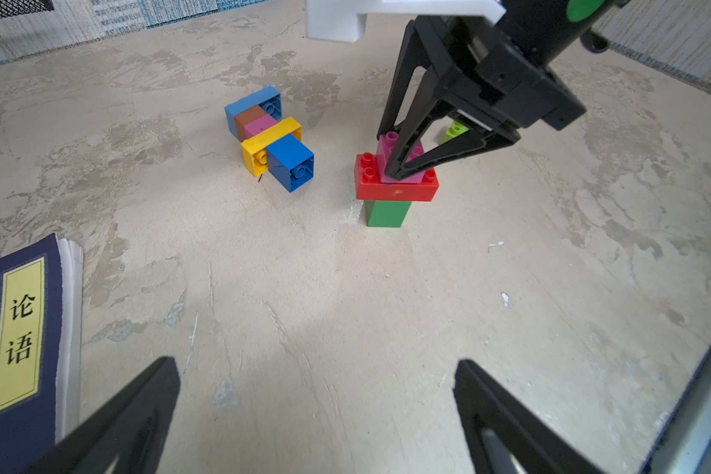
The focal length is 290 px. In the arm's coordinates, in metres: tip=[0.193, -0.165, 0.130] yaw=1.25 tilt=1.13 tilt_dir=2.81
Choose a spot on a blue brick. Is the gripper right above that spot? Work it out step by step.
Blue brick: pixel (291, 159)
Spot straight below the gripper: (315, 410)
Gap right in the image ~ -0.025 m
Gap up in the image ~ 0.180 m
Image right, in the arm's axes = (cos(yaw), sin(yaw)) = (cos(1.25), sin(1.25)) = (0.315, 0.949)
Image up, in the arm's axes = (-sin(yaw), cos(yaw)) = (-0.949, 0.315)
Move = gap right * image right + gap up * image up = -0.025 * (0.315, 0.949) + 0.180 * (-0.949, 0.315) = (-0.179, 0.033) m
Goal = tip + move = (0.193, -0.165) + (-0.179, 0.033) = (0.014, -0.132) m
Distance to move = sqrt((-0.179)**2 + 0.033**2) = 0.182 m
Lined up (within 0.02 m)? 0.182 >= 0.02, so no
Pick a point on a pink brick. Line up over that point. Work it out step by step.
Pink brick: pixel (265, 122)
Spot straight below the gripper: (315, 410)
Gap right in the image ~ -0.054 m
Gap up in the image ~ 0.230 m
Image right, in the arm's axes = (cos(yaw), sin(yaw)) = (cos(1.25), sin(1.25)) = (0.315, 0.949)
Image up, in the arm's axes = (-sin(yaw), cos(yaw)) = (-0.949, 0.315)
Move = gap right * image right + gap up * image up = -0.054 * (0.315, 0.949) + 0.230 * (-0.949, 0.315) = (-0.235, 0.021) m
Goal = tip + move = (0.193, -0.165) + (-0.235, 0.021) = (-0.042, -0.144) m
Distance to move = sqrt((-0.235)**2 + 0.021**2) = 0.236 m
Lined up to begin with (within 0.02 m)? 0.236 >= 0.02, so no
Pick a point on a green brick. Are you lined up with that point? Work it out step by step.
Green brick: pixel (385, 212)
Spot straight below the gripper: (315, 410)
Gap right in the image ~ 0.058 m
Gap up in the image ~ 0.132 m
Image right, in the arm's axes = (cos(yaw), sin(yaw)) = (cos(1.25), sin(1.25)) = (0.315, 0.949)
Image up, in the arm's axes = (-sin(yaw), cos(yaw)) = (-0.949, 0.315)
Move = gap right * image right + gap up * image up = 0.058 * (0.315, 0.949) + 0.132 * (-0.949, 0.315) = (-0.107, 0.097) m
Goal = tip + move = (0.193, -0.165) + (-0.107, 0.097) = (0.086, -0.068) m
Distance to move = sqrt((-0.107)**2 + 0.097**2) = 0.144 m
Lined up (within 0.02 m)? 0.144 >= 0.02, so no
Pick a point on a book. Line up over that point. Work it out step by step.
Book: pixel (2, 316)
Spot straight below the gripper: (315, 410)
Gap right in the image ~ -0.217 m
Gap up in the image ~ 0.048 m
Image right, in the arm's axes = (cos(yaw), sin(yaw)) = (cos(1.25), sin(1.25)) = (0.315, 0.949)
Image up, in the arm's axes = (-sin(yaw), cos(yaw)) = (-0.949, 0.315)
Move = gap right * image right + gap up * image up = -0.217 * (0.315, 0.949) + 0.048 * (-0.949, 0.315) = (-0.114, -0.191) m
Goal = tip + move = (0.193, -0.165) + (-0.114, -0.191) = (0.079, -0.356) m
Distance to move = sqrt((-0.114)**2 + (-0.191)**2) = 0.222 m
Lined up to begin with (within 0.02 m)? 0.222 >= 0.02, so no
